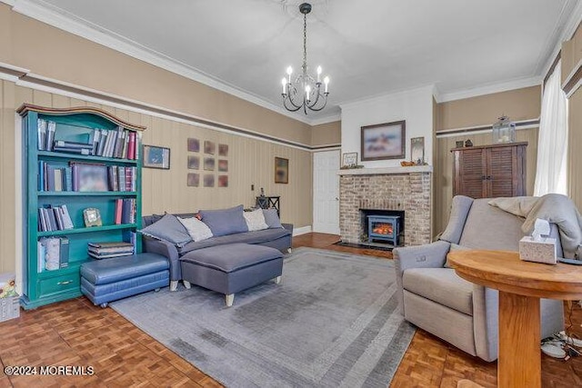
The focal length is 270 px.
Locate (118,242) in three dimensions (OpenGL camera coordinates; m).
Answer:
(-2.11, -0.59, -3.31)

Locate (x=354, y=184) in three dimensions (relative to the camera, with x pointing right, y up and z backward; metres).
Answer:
(1.40, 0.22, -6.00)

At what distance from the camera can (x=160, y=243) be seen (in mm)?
3131

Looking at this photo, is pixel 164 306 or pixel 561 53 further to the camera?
pixel 561 53

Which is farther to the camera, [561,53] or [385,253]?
[385,253]

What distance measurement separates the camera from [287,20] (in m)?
3.13

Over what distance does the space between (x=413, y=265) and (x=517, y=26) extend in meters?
3.31

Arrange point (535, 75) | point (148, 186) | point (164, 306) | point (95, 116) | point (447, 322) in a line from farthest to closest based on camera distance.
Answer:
point (535, 75), point (148, 186), point (95, 116), point (164, 306), point (447, 322)

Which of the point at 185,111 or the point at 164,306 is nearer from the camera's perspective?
the point at 164,306

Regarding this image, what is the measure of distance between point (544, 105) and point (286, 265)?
4698 millimetres

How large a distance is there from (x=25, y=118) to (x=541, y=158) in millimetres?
6648

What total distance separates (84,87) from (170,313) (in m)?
2.81

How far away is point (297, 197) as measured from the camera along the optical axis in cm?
693

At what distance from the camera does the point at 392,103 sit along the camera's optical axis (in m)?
5.59

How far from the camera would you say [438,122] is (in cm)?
561

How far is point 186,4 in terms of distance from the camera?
286 centimetres

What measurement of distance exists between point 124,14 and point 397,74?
404 centimetres

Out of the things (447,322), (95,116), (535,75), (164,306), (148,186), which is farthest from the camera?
(535,75)

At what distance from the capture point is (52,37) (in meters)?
3.00

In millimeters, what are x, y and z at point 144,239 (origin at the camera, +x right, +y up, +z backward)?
(-1843, -571, -3393)

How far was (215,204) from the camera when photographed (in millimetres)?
4863

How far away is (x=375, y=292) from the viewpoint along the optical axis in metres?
3.00

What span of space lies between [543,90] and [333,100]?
3585mm
